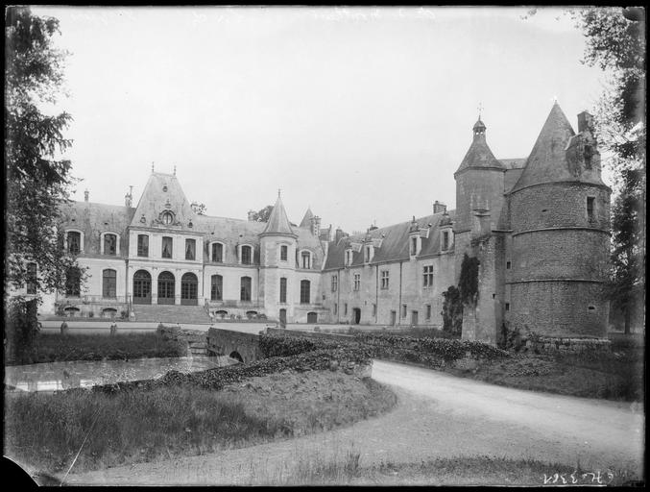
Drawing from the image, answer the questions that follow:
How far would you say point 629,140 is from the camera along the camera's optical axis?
8375 millimetres

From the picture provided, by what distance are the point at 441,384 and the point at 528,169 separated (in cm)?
1188

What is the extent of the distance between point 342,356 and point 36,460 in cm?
653

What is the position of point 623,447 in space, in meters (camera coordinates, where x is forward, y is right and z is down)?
(6.86, 4.46, 3.01)

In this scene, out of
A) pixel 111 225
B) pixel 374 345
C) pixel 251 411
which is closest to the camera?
pixel 251 411

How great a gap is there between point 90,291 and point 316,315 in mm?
18284

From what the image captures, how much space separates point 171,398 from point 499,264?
1664cm

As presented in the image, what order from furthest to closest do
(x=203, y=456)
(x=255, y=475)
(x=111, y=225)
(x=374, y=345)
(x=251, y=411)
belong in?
(x=111, y=225) > (x=374, y=345) > (x=251, y=411) > (x=203, y=456) > (x=255, y=475)

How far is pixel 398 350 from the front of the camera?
16.8 metres

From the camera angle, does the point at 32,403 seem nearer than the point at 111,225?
Yes

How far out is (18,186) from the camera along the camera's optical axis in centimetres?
943

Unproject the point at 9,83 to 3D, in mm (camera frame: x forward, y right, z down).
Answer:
(6285, -4328, -2230)

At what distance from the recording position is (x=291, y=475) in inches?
219

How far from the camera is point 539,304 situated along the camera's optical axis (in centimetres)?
1811

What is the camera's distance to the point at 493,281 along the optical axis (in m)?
20.6

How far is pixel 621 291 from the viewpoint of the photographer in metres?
11.0

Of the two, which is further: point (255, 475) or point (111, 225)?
point (111, 225)

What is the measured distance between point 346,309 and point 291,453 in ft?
107

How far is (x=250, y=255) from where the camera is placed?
40469 mm

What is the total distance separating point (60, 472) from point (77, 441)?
1.65 feet

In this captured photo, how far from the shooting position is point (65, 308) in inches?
1249

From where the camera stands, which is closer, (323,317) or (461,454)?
(461,454)

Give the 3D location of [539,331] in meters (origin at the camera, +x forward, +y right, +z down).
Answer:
(17.92, 8.37, 3.32)
